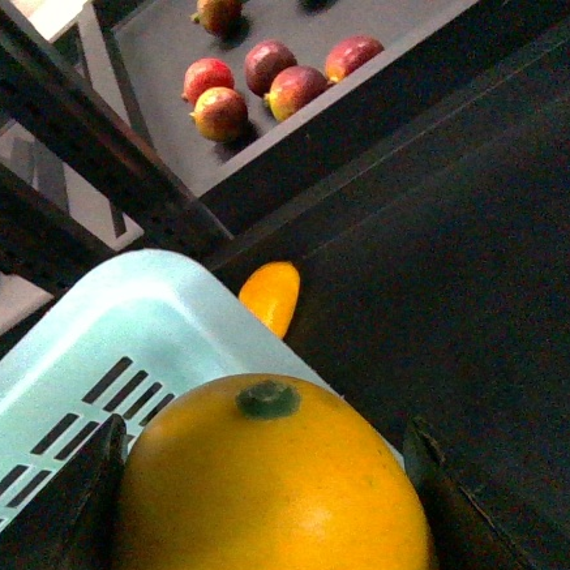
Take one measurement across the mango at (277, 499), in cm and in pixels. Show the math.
Actual size ≈ 4.6 cm
Opposite edges: (120, 499), (418, 499)
Size in the image = 418 − 120 = 298 px
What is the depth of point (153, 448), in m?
0.08
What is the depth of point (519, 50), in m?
0.53
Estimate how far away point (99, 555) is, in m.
0.08
